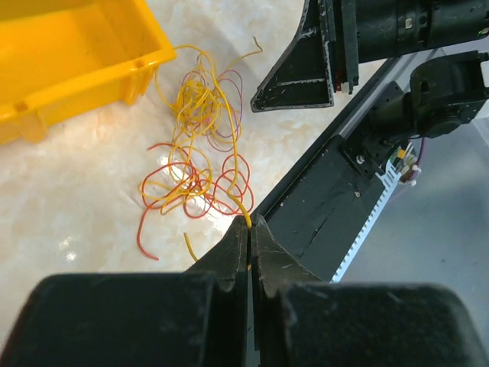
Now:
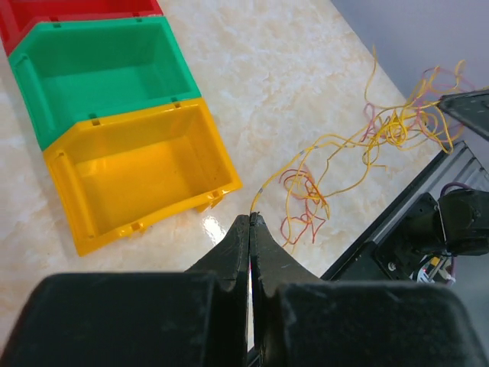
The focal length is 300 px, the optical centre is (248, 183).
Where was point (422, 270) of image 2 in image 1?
[390, 162]
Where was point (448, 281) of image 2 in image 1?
[414, 172]
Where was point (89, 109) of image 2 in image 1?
out of view
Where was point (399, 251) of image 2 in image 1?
[367, 143]
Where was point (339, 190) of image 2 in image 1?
hidden
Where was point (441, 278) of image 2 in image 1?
[407, 171]
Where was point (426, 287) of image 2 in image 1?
on the gripper
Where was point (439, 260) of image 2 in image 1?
[405, 152]
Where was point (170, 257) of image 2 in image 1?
[95, 162]
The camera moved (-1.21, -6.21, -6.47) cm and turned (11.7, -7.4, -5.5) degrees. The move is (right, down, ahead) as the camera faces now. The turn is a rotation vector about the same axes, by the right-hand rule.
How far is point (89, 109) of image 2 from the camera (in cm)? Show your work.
Same point in image 1: out of view, so can't triangulate
Depth ~ 37.9 cm
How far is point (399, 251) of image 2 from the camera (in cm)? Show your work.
Same point in image 1: (367, 143)
Lens distortion: small
With the camera's turn undone = (367, 143) rotated by (-11.7, 7.4, 5.5) degrees = (415, 218)
Disparity in y = 218 - 251 = -33 px
Pixels from centre = 218 - 183 = 35 px
Depth = (focal length * move down - pixels from centre * move ahead) / disparity = (300 * (-6.21) - 35 * (-6.47)) / (-33) = (-1863 - (-226.45)) / (-33) = -1636.55 / (-33) = 49.6 cm
